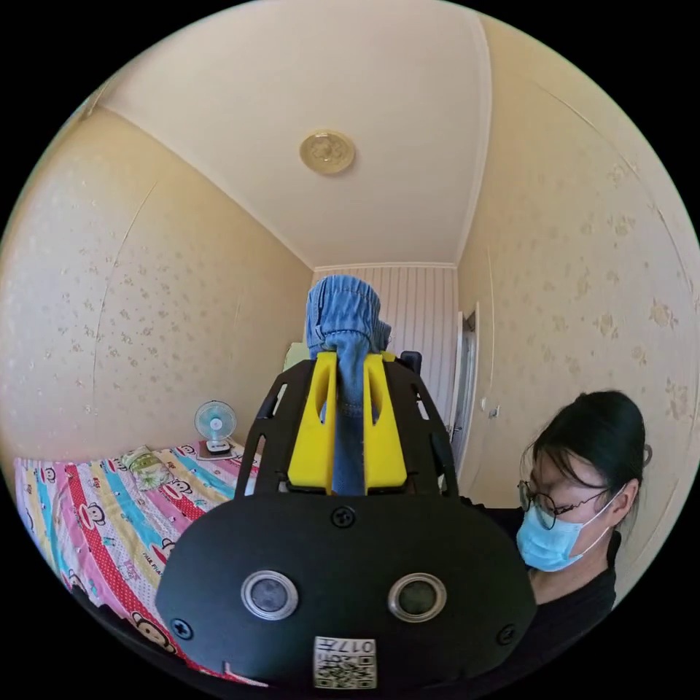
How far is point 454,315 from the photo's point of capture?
2.332m

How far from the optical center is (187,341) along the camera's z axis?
1362 mm

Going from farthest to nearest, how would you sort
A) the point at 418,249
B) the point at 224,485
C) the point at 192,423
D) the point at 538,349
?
1. the point at 418,249
2. the point at 192,423
3. the point at 224,485
4. the point at 538,349

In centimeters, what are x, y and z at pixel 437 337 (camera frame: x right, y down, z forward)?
(99.0, -24.7, 234.6)

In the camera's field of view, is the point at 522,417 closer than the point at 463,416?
Yes

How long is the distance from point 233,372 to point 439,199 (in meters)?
2.527

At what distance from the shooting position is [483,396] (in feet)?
4.454

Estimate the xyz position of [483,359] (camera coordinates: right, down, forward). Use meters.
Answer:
(1.021, 0.005, 1.439)

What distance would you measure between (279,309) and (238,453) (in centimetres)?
167.8

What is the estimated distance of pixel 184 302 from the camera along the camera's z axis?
4.194ft

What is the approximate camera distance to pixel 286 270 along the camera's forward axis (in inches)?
93.95

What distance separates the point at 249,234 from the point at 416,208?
5.443 ft

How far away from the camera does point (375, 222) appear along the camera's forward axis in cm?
179.9

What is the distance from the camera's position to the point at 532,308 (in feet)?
2.456

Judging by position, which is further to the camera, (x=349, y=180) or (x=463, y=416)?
(x=463, y=416)

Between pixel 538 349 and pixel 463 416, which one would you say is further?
pixel 463 416

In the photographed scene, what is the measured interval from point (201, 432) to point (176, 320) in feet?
3.041

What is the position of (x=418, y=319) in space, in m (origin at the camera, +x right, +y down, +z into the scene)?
(0.783, -0.479, 2.438)

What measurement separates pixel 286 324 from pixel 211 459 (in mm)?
1782

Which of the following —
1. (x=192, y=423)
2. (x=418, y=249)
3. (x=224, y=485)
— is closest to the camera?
(x=224, y=485)

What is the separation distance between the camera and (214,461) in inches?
49.96

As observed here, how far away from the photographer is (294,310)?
2.668 metres

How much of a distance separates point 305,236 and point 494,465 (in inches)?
106.98
